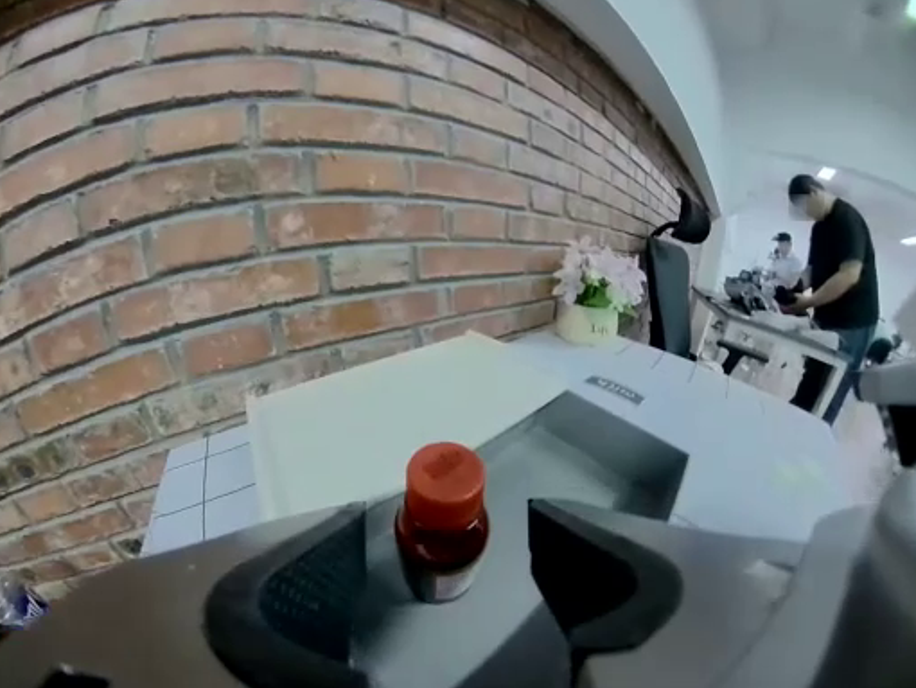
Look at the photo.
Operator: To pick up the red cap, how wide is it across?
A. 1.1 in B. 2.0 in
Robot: A
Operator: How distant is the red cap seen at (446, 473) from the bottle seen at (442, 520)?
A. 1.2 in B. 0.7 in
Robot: B
